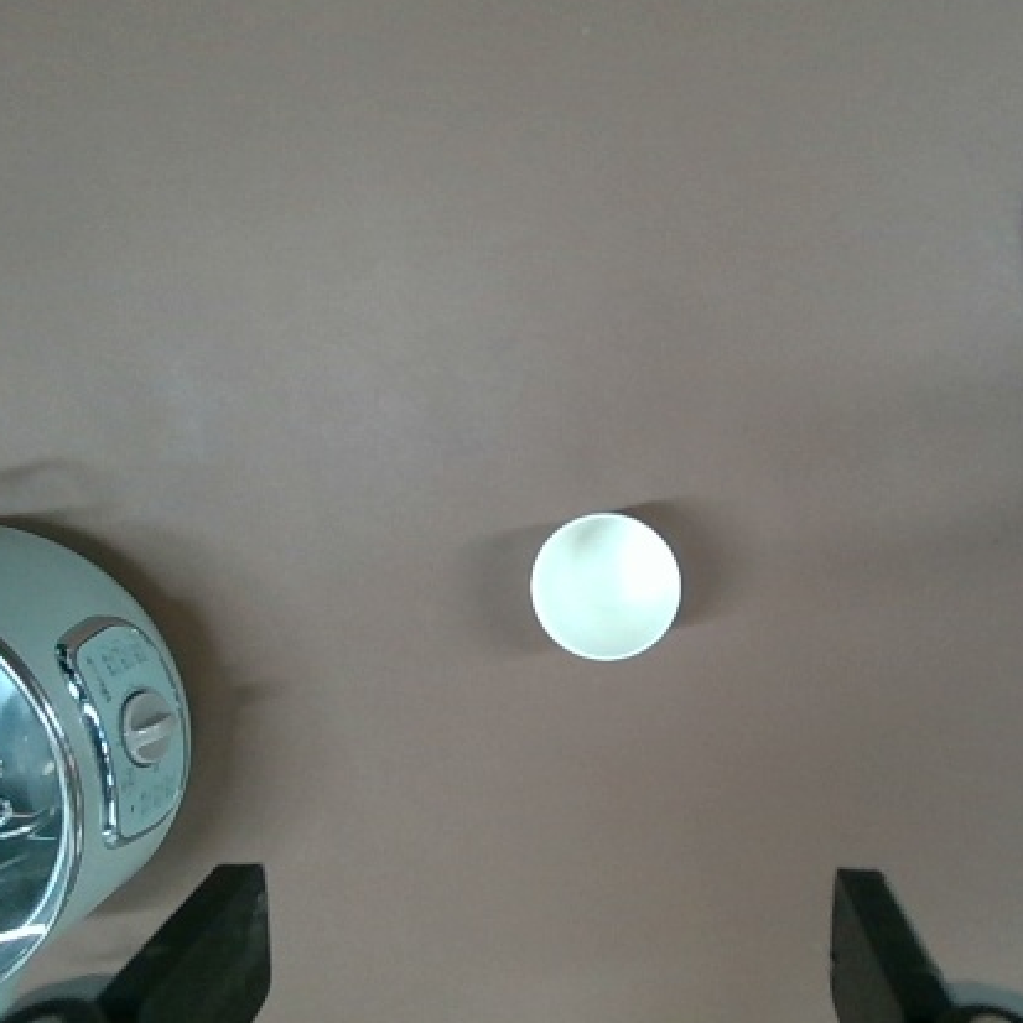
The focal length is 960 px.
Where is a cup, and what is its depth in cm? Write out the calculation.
Location: (605, 573)
Opposite edges: (531, 587), (679, 587)
Apparent size = 679 - 531 = 148 px
Actual size ≈ 7.9 cm
Distance from the camera = focal length * actual size / apparent size = 960 * 7.9 / 148 = 51.2 cm
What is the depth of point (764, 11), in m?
0.525
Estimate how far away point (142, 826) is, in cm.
52.3
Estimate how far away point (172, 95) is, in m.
0.542
